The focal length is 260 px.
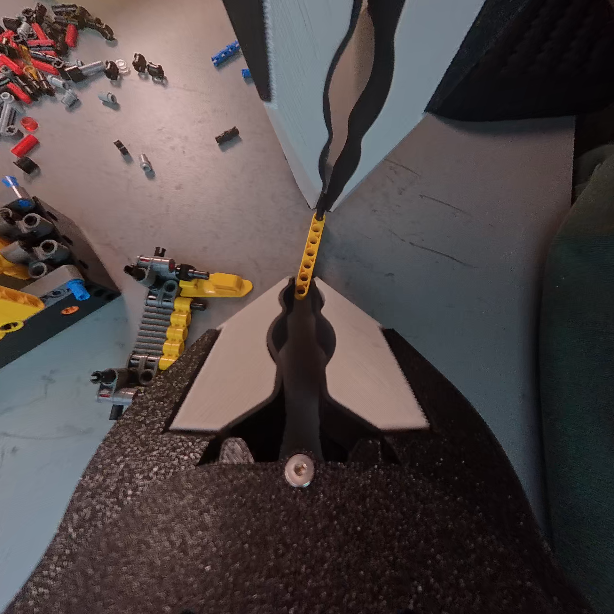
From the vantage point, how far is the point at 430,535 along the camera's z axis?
0.044 metres

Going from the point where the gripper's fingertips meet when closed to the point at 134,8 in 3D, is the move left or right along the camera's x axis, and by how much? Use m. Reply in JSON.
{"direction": "left", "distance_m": 0.129}

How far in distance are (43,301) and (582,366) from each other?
256mm

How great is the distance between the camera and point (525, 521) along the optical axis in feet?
0.159

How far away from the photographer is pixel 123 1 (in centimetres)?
19.4

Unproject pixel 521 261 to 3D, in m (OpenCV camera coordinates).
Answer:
(0.141, -0.030, 0.169)

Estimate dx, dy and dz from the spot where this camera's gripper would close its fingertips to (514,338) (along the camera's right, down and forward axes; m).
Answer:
(0.127, 0.033, 0.004)

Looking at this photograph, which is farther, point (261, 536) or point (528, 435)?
point (528, 435)

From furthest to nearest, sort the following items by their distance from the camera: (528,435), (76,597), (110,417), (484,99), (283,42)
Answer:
1. (484,99)
2. (528,435)
3. (110,417)
4. (283,42)
5. (76,597)

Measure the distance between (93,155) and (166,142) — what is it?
45 millimetres

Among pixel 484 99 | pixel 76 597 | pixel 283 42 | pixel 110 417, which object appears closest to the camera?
pixel 76 597

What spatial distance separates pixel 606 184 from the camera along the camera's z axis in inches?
5.90

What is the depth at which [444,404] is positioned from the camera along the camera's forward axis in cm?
7.0

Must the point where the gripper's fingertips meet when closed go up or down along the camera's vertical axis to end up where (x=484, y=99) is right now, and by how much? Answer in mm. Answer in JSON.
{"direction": "up", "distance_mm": 132}

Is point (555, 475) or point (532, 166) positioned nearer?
point (555, 475)

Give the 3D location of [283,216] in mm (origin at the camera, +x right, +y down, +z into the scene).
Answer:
(-15, -58, 165)

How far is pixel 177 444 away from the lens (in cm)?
6.0

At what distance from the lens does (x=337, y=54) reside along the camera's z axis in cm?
8.0

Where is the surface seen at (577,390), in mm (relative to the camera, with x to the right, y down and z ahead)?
(134, 41, 127)

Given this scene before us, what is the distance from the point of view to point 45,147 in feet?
0.534

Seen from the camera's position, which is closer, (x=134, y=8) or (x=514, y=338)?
(x=514, y=338)

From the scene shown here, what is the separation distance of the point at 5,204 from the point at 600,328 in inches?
11.24

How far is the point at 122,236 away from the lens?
0.505 ft

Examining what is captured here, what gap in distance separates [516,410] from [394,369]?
0.121 metres

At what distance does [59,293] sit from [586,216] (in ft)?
0.913

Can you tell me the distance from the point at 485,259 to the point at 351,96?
15.2 centimetres

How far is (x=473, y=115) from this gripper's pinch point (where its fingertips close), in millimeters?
178
